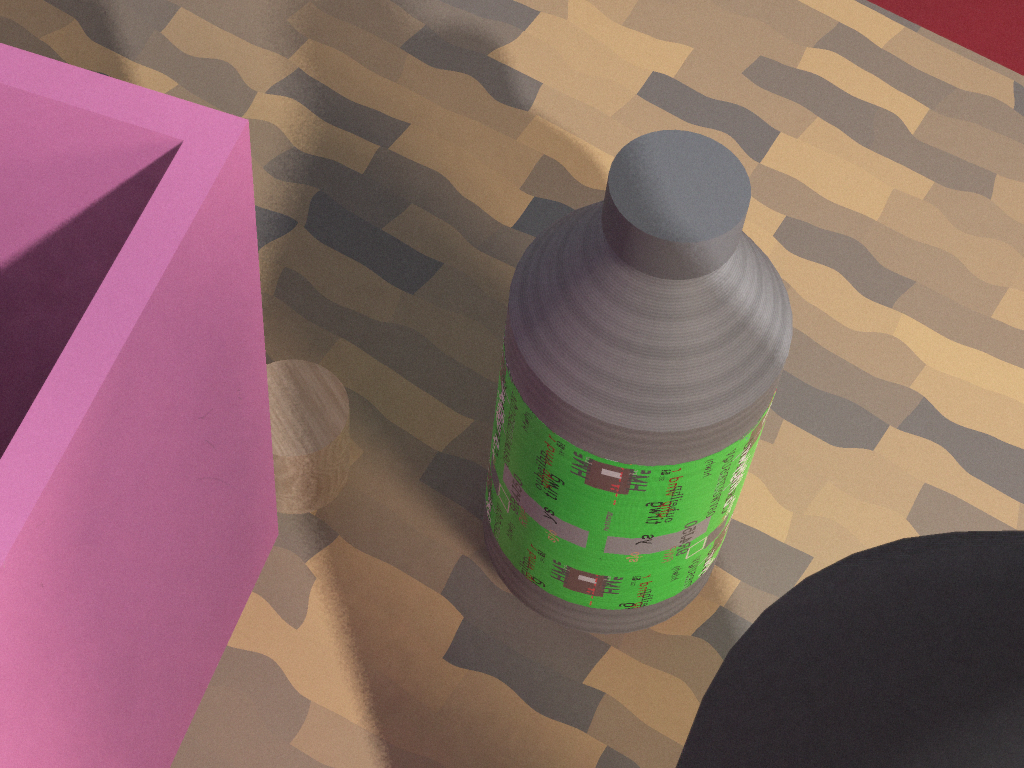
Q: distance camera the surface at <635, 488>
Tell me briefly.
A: The estimated depth of the surface at <635, 488> from the camera is 43.3 cm.
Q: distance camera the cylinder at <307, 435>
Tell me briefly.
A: The estimated depth of the cylinder at <307, 435> from the camera is 48.9 cm.
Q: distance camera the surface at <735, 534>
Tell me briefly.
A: The estimated depth of the surface at <735, 534> from the camera is 51.8 cm.
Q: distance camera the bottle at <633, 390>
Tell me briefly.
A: The estimated depth of the bottle at <633, 390> from the camera is 40.8 cm.
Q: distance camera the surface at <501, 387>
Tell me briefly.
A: The estimated depth of the surface at <501, 387> from the camera is 44.9 cm.
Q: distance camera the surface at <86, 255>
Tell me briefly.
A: The estimated depth of the surface at <86, 255> from the camera is 40.7 cm.
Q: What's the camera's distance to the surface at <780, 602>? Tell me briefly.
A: The depth of the surface at <780, 602> is 24.4 cm.
